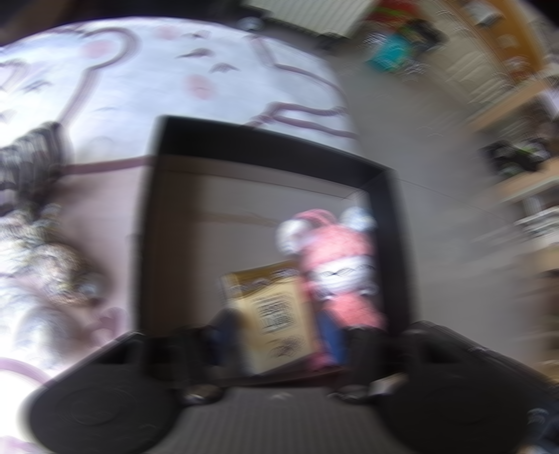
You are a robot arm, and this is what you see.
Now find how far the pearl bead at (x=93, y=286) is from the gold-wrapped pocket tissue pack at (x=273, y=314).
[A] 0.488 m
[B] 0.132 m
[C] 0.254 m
B
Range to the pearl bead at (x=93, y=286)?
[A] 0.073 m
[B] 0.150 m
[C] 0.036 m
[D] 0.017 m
B
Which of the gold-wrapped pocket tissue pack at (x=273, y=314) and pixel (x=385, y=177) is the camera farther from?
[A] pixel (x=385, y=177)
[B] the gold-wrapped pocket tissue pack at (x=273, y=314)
A
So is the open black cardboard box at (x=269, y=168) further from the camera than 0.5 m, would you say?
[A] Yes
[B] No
B
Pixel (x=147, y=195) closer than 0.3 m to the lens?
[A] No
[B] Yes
B
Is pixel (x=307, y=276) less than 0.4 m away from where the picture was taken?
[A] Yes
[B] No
A
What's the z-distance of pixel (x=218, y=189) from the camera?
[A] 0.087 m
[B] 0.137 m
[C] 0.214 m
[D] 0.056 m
C
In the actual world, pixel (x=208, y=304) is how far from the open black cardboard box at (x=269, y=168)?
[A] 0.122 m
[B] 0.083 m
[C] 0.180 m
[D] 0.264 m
A
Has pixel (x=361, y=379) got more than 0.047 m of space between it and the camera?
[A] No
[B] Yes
B
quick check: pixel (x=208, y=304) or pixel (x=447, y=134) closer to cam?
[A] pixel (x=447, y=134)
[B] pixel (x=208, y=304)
B
